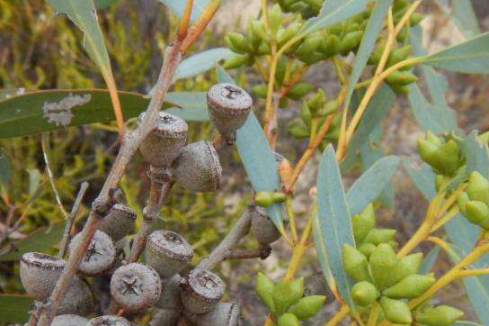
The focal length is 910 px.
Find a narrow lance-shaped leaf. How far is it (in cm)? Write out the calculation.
Pixel: (334, 219)
Opposite edges: (327, 147), (349, 303)
Size in pixels = √((349 - 327)² + (303 - 147)²) = 158 px
Actual size ≈ 3.7 cm
Depth = focal length · actual size / size in pixels = 910 · 3.7 / 158 = 21.3 cm
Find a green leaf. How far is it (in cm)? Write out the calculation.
Pixel: (258, 157)
Opposite edges: (218, 67), (283, 229)
Size in pixels = √((283 - 218)² + (229 - 67)²) = 175 px
Actual size ≈ 4.4 cm
Depth = focal length · actual size / size in pixels = 910 · 4.4 / 175 = 22.9 cm
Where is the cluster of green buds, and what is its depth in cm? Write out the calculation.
Pixel: (389, 280)
Opposite edges: (353, 215), (431, 325)
Size in pixels = √((431 - 353)² + (325 - 215)²) = 135 px
Actual size ≈ 2.9 cm
Depth = focal length · actual size / size in pixels = 910 · 2.9 / 135 = 19.5 cm
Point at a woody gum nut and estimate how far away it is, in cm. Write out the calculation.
Pixel: (164, 140)
Opposite edges: (152, 165), (175, 116)
Size in pixels = √((175 - 152)² + (165 - 116)²) = 54 px
Actual size ≈ 1.1 cm
Depth = focal length · actual size / size in pixels = 910 · 1.1 / 54 = 18.5 cm
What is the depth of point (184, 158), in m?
0.196
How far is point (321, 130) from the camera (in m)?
0.251
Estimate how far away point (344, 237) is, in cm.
21.1
